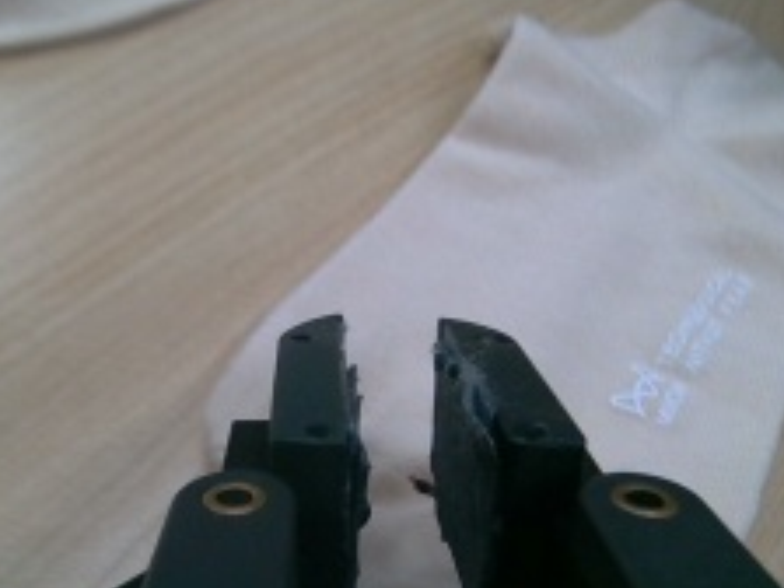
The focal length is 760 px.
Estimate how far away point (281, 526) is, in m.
0.067
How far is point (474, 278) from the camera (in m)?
0.148
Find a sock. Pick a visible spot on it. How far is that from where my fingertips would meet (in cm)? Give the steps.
Where the fingertips would meet: at (379, 421), depth ≈ 11.4 cm
Sock: at (628, 222), depth ≈ 16.1 cm
Forward = object depth − fingertip depth = 16.1 − 11.4 = 4.7 cm
Right of the fingertips ≈ 5.7 cm
Down from the fingertips ≈ -3.9 cm
Distance = √(forward² + right² + down²) = √(4.7² + 5.7² + (-3.9)²) = 8.4 cm
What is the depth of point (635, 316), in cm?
14.7
